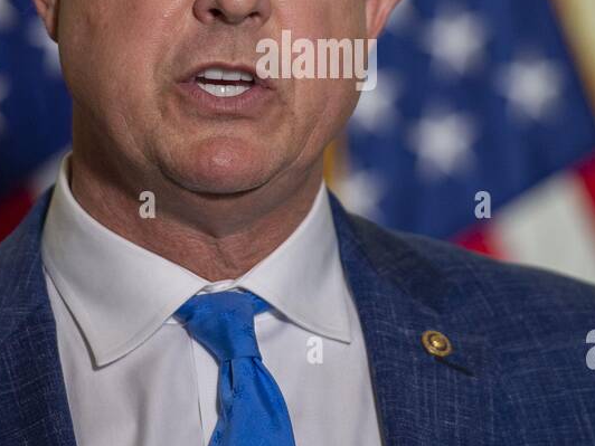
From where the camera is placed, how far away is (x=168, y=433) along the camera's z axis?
193cm

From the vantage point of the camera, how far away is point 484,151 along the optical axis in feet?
9.62

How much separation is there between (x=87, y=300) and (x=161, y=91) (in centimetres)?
30

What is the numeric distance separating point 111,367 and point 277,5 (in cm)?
53

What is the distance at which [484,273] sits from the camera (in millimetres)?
2149

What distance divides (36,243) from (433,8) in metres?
1.19

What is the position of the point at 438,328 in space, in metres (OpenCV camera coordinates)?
(0.19, 0.14, 2.01)

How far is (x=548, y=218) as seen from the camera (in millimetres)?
2925

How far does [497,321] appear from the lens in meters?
2.08

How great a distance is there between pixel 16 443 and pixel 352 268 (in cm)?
51

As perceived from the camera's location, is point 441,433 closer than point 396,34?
Yes

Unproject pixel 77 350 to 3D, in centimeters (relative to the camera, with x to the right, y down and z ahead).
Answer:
(-29, 17, 196)

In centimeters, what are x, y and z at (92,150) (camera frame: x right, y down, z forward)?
(-28, -10, 199)

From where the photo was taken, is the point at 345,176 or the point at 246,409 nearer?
the point at 246,409

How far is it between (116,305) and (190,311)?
0.10 metres

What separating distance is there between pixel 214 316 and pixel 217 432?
0.15 metres

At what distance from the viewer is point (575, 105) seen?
289 centimetres

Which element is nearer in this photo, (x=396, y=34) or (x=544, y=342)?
(x=544, y=342)

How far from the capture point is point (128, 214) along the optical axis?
1.99 m

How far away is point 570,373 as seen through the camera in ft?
6.71

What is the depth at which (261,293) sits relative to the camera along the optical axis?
77.2 inches
